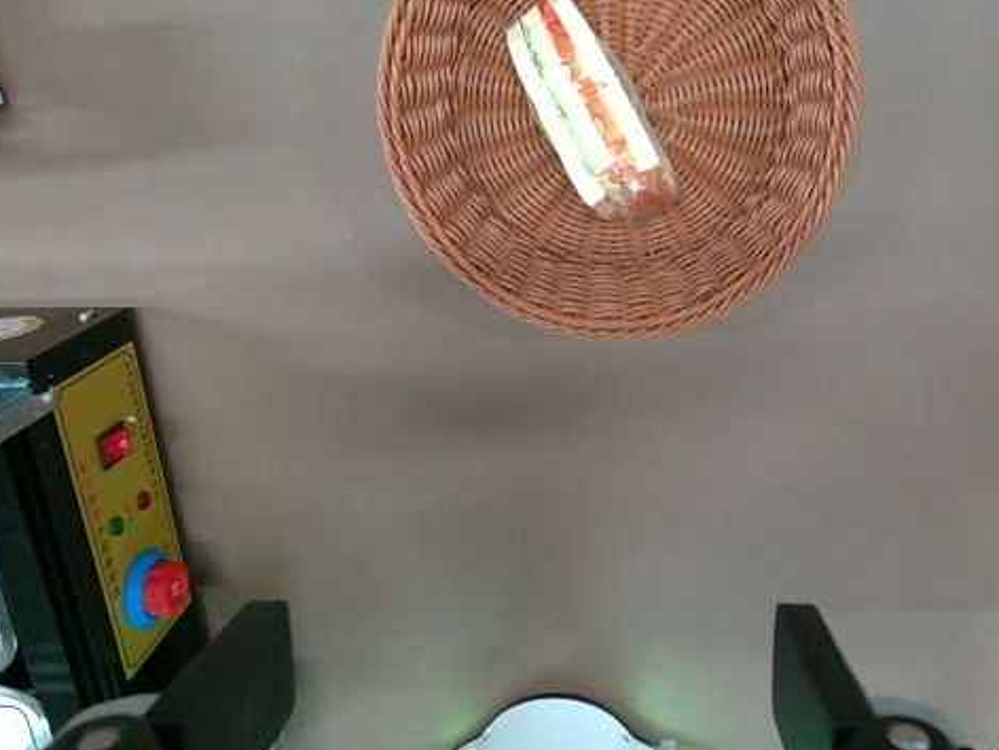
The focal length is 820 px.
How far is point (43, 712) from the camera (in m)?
0.574
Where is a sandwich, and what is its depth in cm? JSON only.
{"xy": [591, 104], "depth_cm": 45.3}
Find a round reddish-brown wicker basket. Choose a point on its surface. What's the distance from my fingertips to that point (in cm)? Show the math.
Where the fingertips would meet: pixel (539, 615), depth ≈ 16.3 cm
Round reddish-brown wicker basket: pixel (763, 172), depth ≈ 54.6 cm
Forward = object depth − fingertip depth = 54.6 − 16.3 = 38.3 cm
Right of the fingertips ≈ 12.0 cm
Down from the fingertips ≈ -17.2 cm
Straight-line distance = √(forward² + right² + down²) = √(38.3² + 12.0² + (-17.2)²) = 43.7 cm
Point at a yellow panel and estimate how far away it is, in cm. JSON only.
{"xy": [111, 509], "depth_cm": 57.4}
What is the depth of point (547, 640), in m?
0.704
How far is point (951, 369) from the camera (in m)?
0.607
